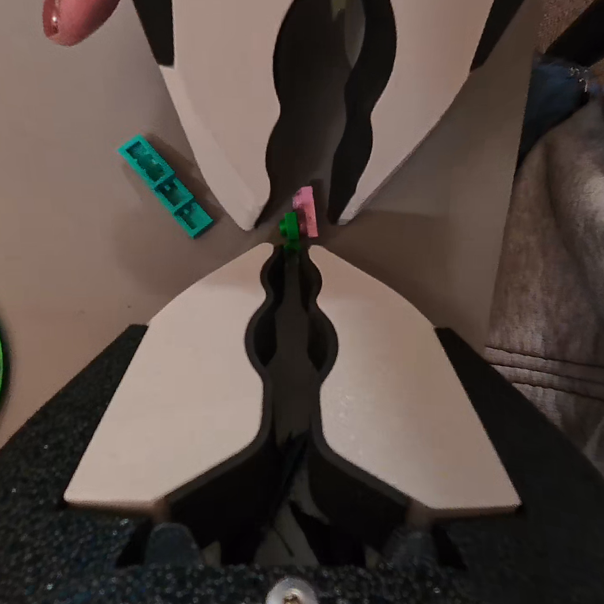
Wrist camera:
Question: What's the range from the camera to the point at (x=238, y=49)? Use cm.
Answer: Approx. 9.2 cm.

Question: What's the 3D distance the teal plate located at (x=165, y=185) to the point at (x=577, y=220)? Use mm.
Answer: Approx. 169 mm.

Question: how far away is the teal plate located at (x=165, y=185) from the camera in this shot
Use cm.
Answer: Approx. 13.4 cm.

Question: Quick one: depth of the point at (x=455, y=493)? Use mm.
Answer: Approx. 67 mm.

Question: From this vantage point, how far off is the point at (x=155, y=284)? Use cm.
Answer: Approx. 13.7 cm.

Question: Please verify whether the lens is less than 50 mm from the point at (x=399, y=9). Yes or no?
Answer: No.

